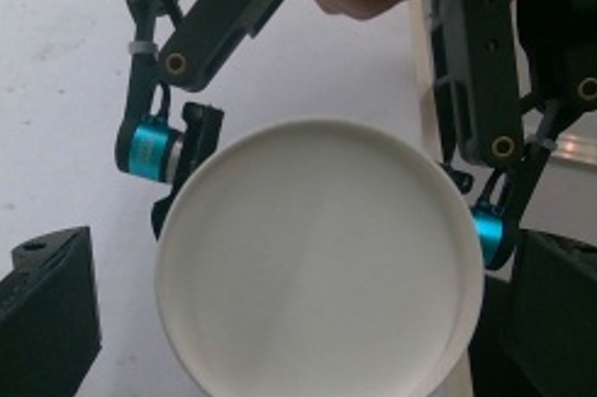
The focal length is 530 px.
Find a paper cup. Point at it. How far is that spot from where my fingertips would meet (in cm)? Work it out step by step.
Where the fingertips would meet: at (298, 285), depth ≈ 11.4 cm
Paper cup: at (320, 261), depth ≈ 8.7 cm
Forward = object depth − fingertip depth = 8.7 − 11.4 = -2.7 cm
Right of the fingertips ≈ 0.1 cm
Down from the fingertips ≈ -0.6 cm
Distance = √(forward² + right² + down²) = √((-2.7)² + 0.1² + (-0.6)²) = 2.8 cm
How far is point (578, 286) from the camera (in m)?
0.08
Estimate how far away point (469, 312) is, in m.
0.09
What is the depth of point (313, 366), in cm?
8.5
